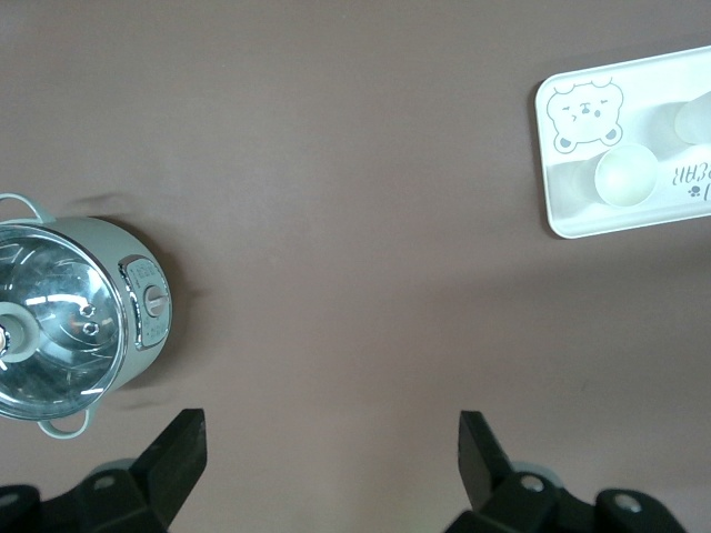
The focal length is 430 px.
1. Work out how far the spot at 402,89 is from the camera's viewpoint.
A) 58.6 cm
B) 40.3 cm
A) 58.6 cm
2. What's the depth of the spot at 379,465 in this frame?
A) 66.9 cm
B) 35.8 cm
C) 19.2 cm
A) 66.9 cm
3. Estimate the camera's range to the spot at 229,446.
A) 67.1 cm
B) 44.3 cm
A) 67.1 cm
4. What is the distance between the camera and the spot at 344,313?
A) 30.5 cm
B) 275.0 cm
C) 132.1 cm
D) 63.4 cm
D) 63.4 cm
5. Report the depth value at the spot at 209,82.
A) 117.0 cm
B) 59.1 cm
B) 59.1 cm
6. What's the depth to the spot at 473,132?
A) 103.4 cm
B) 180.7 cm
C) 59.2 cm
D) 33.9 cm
C) 59.2 cm
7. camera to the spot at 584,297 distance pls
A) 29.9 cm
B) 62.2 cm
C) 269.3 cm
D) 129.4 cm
B) 62.2 cm
